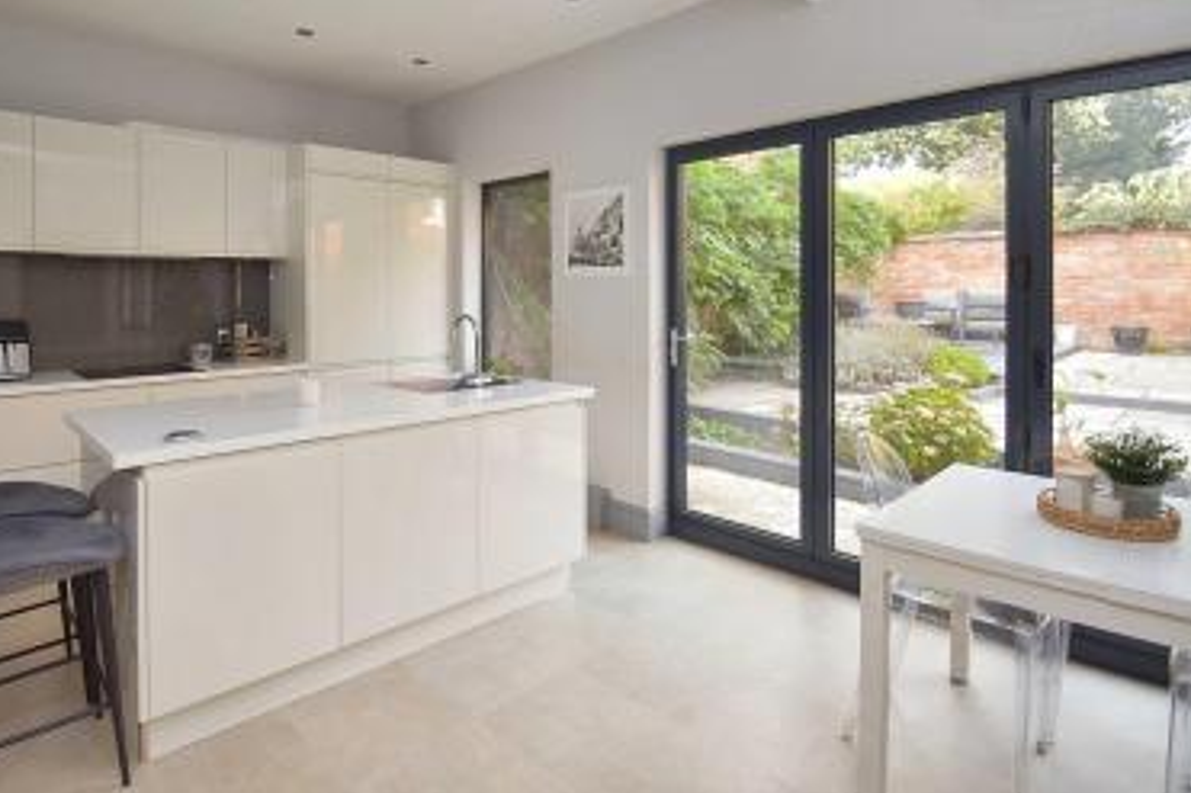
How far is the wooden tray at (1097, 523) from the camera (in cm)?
158.4
